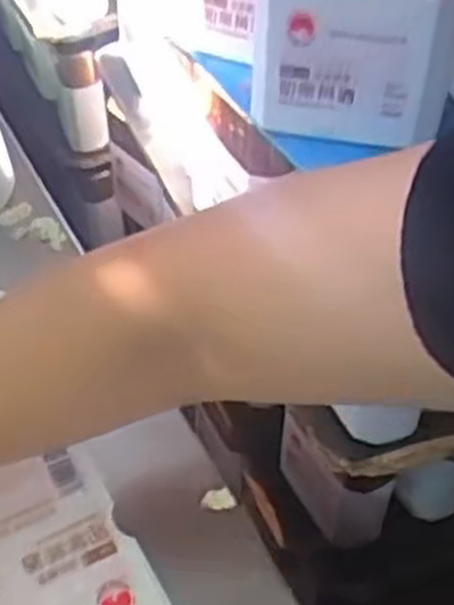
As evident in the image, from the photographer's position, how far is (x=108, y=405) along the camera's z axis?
0.355 metres

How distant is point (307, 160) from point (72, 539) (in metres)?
0.290

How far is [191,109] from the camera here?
29.96 inches

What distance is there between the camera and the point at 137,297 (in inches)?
13.30

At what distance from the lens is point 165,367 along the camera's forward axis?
1.140 feet

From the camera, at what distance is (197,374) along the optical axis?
0.351 metres

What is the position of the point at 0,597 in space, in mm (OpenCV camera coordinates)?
(-106, 138, 391)

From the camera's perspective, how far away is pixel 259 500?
2.789ft

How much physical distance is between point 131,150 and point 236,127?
0.361m

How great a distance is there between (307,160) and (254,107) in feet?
0.158

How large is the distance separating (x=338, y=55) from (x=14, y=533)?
1.047 feet

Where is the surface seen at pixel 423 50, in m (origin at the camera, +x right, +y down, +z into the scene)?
(0.102, -0.131, 0.513)

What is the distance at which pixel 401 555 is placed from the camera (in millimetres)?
766

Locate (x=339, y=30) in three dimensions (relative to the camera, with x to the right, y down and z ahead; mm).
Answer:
(59, -145, 520)

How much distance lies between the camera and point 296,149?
576mm

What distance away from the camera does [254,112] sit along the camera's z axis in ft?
1.856
